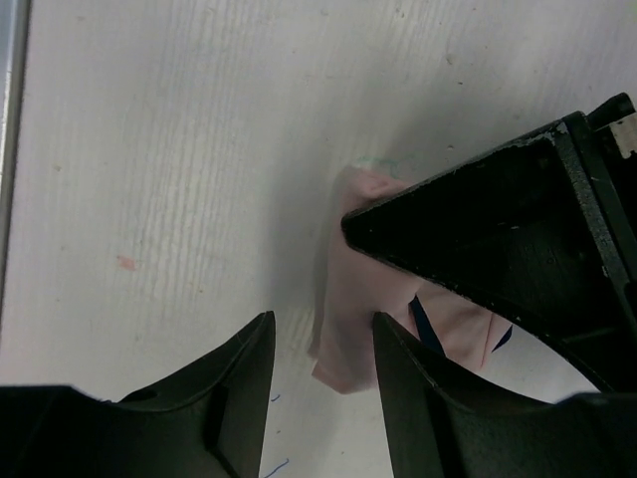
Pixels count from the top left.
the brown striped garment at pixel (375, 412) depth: Brown striped garment not found.
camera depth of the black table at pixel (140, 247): Not in frame.
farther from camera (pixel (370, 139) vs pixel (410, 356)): Pixel (370, 139).
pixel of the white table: (149, 149)
